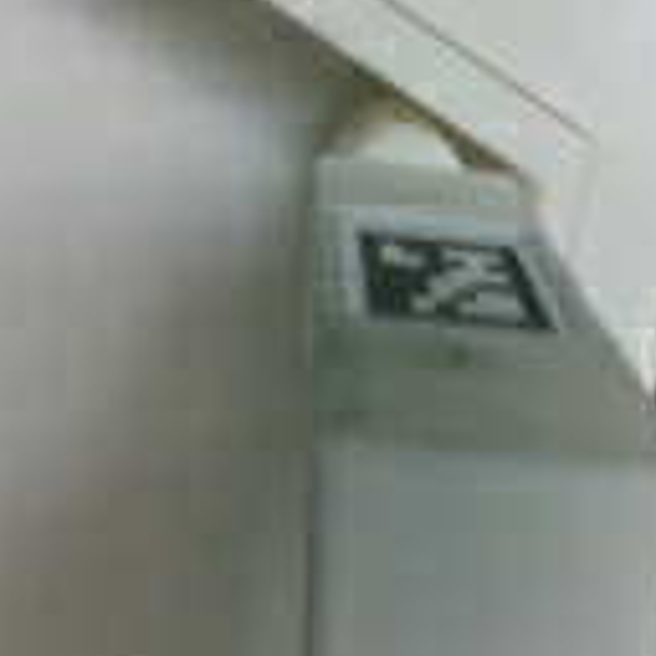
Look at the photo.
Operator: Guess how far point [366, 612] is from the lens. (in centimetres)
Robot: 6.6 centimetres.
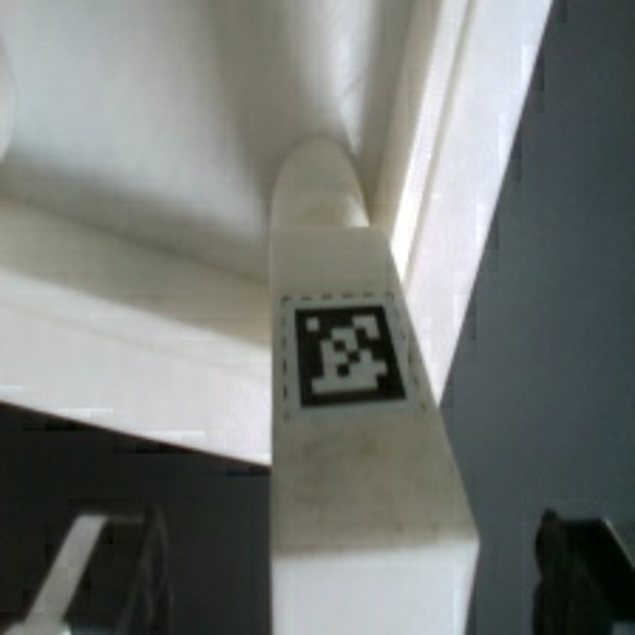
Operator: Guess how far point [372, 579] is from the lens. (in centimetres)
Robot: 6.6 centimetres.
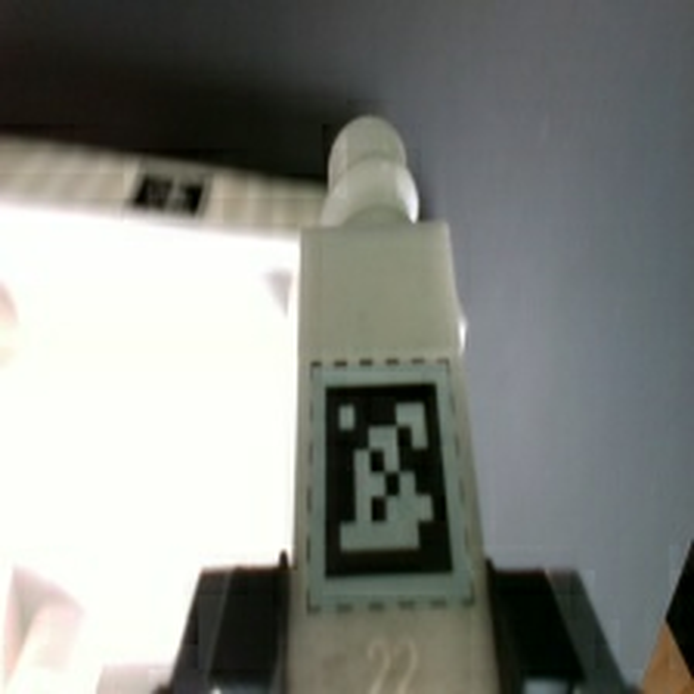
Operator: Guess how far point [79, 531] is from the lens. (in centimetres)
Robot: 21.8 centimetres.
